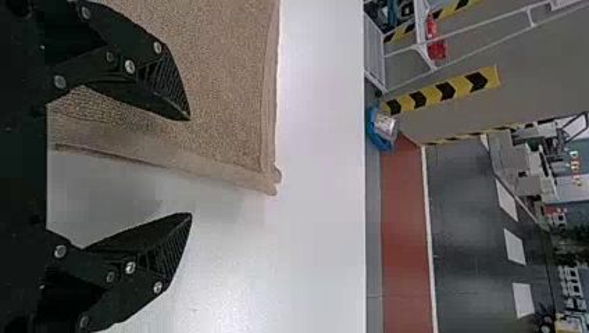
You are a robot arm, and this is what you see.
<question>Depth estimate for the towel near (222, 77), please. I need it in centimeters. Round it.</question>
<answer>24 cm</answer>
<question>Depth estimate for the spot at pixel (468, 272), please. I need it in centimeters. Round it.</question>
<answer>348 cm</answer>
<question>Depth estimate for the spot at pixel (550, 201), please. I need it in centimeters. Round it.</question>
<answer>1116 cm</answer>
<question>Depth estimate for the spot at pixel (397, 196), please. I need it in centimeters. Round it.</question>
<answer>238 cm</answer>
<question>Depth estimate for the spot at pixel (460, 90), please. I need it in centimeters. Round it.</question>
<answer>199 cm</answer>
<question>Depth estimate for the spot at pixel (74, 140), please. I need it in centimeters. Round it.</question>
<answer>16 cm</answer>
